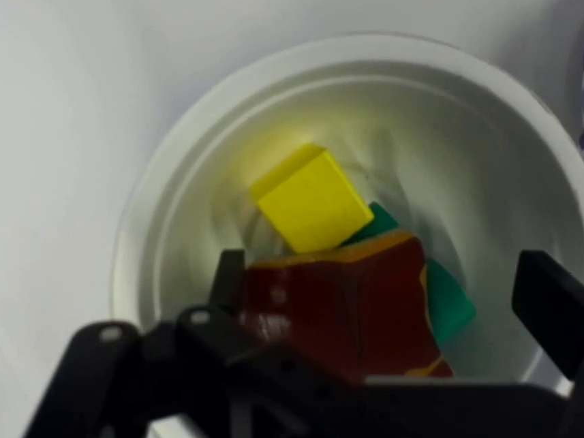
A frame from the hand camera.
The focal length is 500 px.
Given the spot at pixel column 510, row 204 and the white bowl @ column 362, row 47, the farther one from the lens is the spot at pixel column 510, row 204.
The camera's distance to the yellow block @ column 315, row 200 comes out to eighteen centimetres.
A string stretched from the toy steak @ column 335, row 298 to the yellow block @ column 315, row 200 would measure four centimetres.
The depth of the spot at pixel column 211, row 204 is seventeen centimetres.
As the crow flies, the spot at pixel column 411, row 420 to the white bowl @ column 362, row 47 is ten centimetres.
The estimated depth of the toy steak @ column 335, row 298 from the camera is sixteen centimetres.
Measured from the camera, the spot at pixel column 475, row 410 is nine centimetres away.
